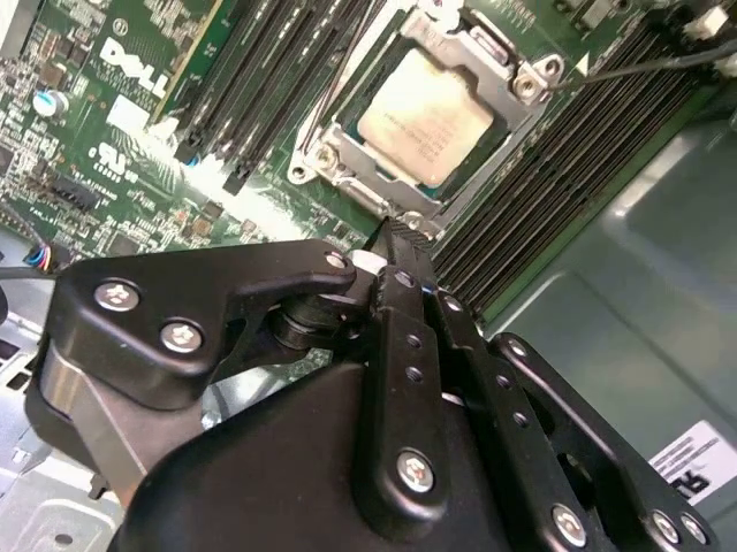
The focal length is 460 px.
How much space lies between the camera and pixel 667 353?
148 mm

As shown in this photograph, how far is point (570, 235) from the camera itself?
21.3 centimetres

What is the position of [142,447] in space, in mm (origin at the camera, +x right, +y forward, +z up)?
(-32, 64, -25)

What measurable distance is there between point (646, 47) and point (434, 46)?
8.5cm

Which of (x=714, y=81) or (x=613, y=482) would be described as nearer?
(x=613, y=482)

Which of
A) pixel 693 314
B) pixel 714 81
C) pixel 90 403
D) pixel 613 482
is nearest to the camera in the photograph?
pixel 90 403

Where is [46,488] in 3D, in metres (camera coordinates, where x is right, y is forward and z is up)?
(-0.109, 0.154, -0.074)

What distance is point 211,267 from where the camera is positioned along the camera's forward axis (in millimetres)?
90

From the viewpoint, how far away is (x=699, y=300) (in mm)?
149

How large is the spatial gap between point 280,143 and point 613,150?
0.467 feet

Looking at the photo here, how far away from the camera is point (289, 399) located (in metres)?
0.076

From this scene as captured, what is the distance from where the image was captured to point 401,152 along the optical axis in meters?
0.185

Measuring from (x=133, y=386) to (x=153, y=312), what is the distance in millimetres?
12

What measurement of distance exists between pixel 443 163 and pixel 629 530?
0.141m

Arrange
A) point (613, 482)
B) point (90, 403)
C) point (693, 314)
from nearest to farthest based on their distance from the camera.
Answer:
point (90, 403)
point (613, 482)
point (693, 314)

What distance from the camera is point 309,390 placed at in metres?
0.079

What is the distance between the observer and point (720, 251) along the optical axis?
0.155m

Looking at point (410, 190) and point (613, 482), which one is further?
point (410, 190)

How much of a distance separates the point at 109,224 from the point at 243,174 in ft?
0.214

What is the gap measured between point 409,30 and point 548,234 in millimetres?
108

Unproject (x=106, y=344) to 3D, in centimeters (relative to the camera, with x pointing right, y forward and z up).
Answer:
(-3.8, 6.6, -1.0)

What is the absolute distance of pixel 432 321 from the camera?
0.413ft

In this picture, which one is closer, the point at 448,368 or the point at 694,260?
the point at 448,368
